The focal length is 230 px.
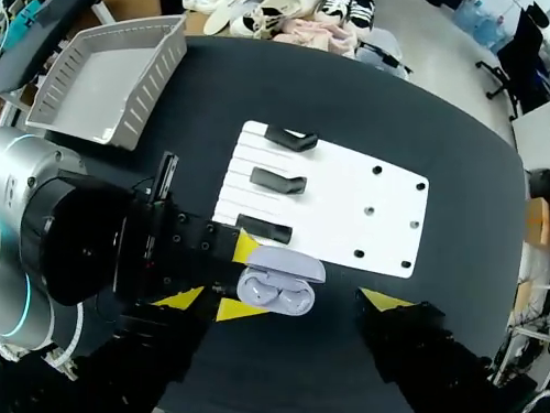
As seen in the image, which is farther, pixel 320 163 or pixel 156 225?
pixel 320 163

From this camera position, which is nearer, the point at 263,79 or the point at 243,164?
the point at 243,164

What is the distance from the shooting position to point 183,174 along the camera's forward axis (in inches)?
12.39

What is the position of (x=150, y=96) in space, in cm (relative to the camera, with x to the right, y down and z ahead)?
(-20.2, -17.5, 30.3)

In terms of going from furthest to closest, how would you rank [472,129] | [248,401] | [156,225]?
[472,129] > [248,401] > [156,225]

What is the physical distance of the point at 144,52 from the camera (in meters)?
0.344

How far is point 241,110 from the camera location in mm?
327

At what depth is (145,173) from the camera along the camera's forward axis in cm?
31.5

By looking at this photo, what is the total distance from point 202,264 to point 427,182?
1.122 ft

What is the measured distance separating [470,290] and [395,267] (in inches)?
7.92

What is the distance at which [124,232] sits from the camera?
0.132 metres

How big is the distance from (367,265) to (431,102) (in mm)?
330

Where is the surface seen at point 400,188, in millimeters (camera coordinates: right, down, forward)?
(187, -26, 308)

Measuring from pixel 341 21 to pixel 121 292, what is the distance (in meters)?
0.915

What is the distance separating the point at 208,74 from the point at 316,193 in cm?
26.7

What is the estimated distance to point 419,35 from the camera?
1261mm

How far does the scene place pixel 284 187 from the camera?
283mm

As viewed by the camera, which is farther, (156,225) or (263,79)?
(263,79)

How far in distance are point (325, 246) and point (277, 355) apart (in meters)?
0.176

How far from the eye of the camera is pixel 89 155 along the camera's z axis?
317 mm

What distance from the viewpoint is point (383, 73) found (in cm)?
34.1

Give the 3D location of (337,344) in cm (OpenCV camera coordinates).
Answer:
(9.0, 20.3, 29.1)

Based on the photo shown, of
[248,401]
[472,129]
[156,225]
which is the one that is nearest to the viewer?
[156,225]
